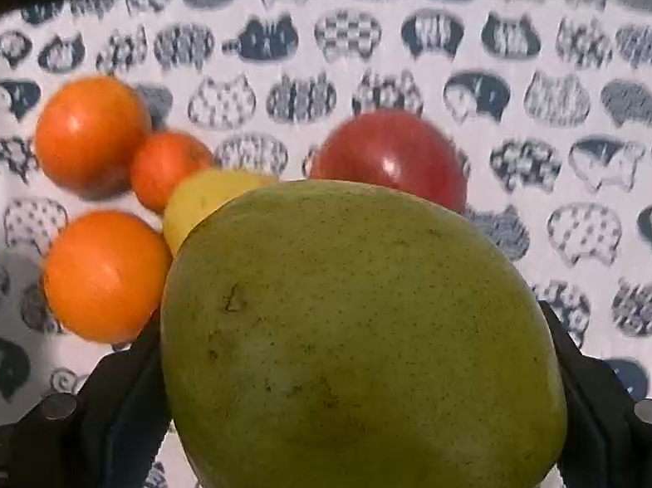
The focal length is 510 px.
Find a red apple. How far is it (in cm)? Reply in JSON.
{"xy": [392, 149], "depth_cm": 20.5}
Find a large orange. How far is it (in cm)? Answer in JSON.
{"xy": [106, 265], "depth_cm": 19.5}
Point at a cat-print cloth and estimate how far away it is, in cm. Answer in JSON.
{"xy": [641, 175], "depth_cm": 26.5}
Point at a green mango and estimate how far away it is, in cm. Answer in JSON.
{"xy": [365, 378], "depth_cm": 6.2}
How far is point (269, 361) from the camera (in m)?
0.064
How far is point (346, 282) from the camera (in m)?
0.068
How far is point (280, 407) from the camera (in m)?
0.063
